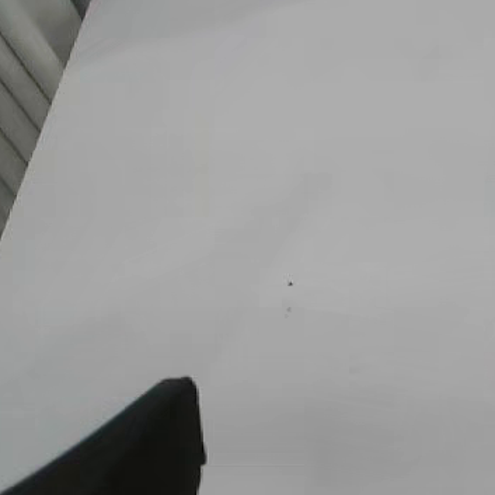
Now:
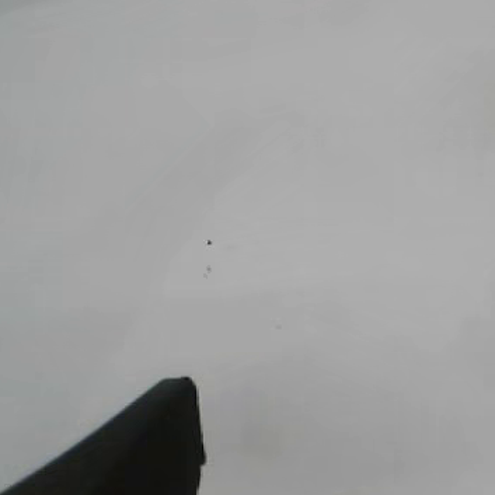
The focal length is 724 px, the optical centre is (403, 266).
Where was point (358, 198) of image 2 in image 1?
[431, 241]
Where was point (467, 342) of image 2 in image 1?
out of view
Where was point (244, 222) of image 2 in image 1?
[323, 258]
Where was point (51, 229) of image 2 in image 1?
[146, 253]
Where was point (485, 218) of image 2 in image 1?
out of view
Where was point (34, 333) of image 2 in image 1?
[126, 350]
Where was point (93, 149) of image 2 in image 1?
[187, 180]
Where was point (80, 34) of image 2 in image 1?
[181, 71]
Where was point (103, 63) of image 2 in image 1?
[200, 100]
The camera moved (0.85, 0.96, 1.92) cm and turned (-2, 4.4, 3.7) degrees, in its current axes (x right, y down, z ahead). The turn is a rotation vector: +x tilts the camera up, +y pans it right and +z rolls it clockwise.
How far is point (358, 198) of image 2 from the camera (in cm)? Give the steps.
Match in image 1: (431, 241)
Lens distortion: small
With the camera's turn undone = (431, 241) rotated by (2, -4.4, -3.7) degrees = (373, 216)
Shift in y = 216 − 198 = 18 px
Pixels from centre = 216 − 266 = -50 px
Depth = (focal length × move down − pixels from centre × move ahead) / shift = (724 × 0.96 − (-50) × 1.92) / 18 = (695.04 − (-96)) / 18 = 791.04 / 18 = 43.9 cm
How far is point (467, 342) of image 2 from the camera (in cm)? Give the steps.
Match in image 1: out of view, so can't triangulate
Depth by eye ≈ 37.1 cm
